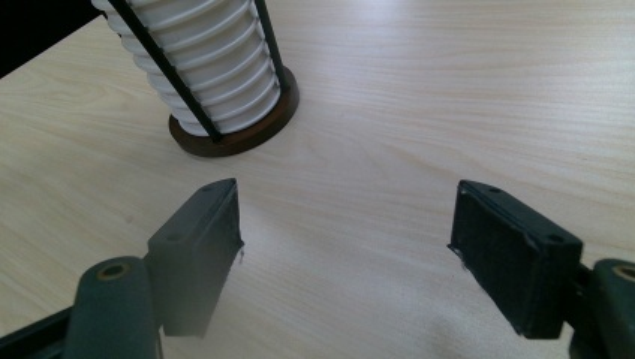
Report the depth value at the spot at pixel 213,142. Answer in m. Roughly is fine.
0.23 m
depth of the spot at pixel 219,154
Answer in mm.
231 mm
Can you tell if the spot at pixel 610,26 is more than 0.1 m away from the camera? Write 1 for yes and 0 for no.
1
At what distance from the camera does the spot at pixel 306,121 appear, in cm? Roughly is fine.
24 cm
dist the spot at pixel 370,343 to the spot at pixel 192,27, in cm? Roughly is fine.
18 cm
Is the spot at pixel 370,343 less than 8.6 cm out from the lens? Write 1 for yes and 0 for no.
0
